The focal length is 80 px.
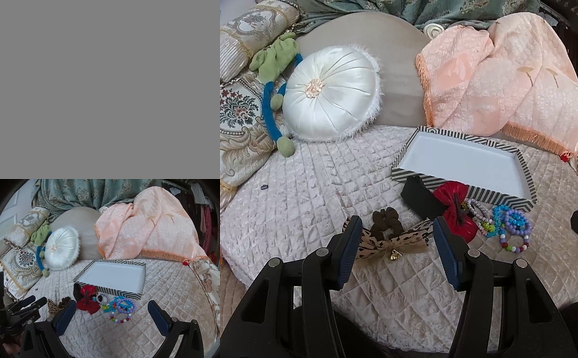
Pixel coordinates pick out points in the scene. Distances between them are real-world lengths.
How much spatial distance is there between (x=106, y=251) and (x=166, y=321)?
0.583 metres

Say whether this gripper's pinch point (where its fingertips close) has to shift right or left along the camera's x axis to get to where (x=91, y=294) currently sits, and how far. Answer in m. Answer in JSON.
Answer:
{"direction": "left", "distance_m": 0.071}

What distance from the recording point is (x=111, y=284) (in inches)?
15.25

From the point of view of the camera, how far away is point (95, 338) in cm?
20.3

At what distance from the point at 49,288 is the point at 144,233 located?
679 millimetres

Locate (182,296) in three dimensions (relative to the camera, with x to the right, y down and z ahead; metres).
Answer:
(0.306, 0.084, 0.258)

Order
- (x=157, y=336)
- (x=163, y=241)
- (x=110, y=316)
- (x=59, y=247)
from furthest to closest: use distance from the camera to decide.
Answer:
(x=59, y=247) > (x=163, y=241) > (x=110, y=316) > (x=157, y=336)

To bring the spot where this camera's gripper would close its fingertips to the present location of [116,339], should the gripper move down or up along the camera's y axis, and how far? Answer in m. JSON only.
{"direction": "down", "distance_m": 0.141}

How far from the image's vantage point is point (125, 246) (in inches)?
21.20

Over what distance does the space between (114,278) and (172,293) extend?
28.7 cm

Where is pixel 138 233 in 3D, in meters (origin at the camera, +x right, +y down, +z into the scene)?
(0.179, -0.270, 0.467)

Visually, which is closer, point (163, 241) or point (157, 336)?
point (157, 336)

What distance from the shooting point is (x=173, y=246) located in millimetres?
433

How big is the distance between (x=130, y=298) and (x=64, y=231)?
652 mm

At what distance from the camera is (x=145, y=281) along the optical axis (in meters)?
0.377

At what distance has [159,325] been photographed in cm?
7.0

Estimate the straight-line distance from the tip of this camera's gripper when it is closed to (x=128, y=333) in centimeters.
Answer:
15.4

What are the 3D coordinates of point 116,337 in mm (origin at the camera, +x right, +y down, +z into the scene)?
(16, 173, 200)

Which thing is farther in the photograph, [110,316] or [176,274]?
[176,274]

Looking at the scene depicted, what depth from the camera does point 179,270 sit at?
39.5 cm

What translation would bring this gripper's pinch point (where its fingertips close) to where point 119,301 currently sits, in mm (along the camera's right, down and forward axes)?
(31, 51, 164)

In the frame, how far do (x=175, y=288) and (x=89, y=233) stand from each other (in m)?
0.670

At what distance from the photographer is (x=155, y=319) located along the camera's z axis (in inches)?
3.26

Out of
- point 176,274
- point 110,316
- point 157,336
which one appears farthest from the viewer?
point 176,274

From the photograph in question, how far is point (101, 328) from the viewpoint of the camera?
227 mm

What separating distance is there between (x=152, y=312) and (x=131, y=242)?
49.8cm

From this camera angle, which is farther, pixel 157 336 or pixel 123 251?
pixel 123 251
